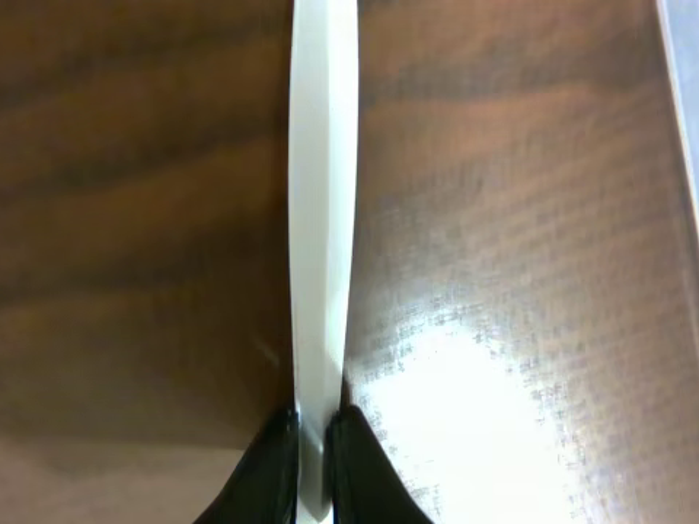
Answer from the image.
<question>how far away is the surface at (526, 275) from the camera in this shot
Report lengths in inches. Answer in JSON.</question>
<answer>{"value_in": 3.7}</answer>
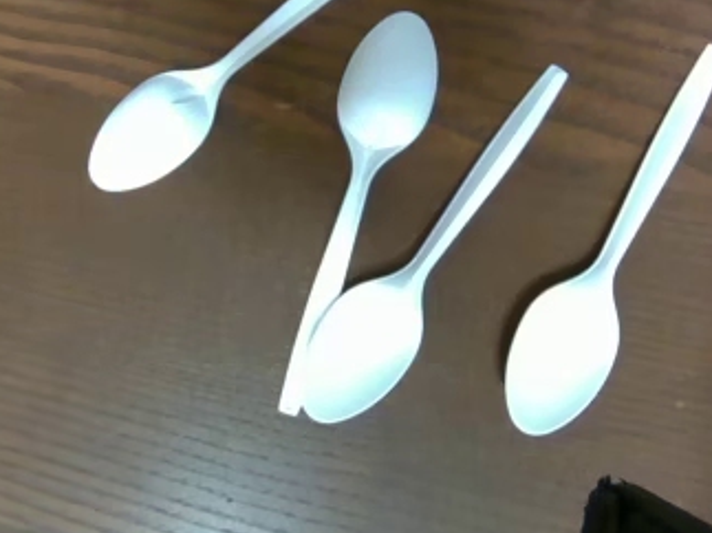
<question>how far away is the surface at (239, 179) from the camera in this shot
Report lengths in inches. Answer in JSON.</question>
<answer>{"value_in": 11.5}</answer>
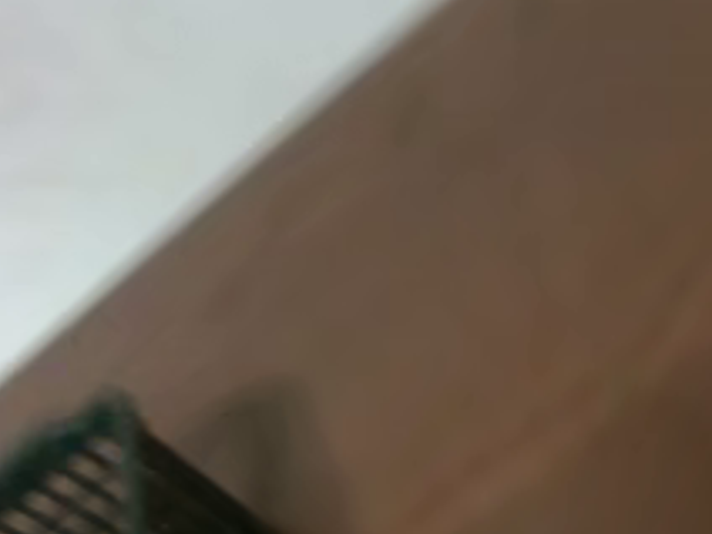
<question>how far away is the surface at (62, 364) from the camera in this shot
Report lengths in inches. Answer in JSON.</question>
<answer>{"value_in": 27.6}</answer>
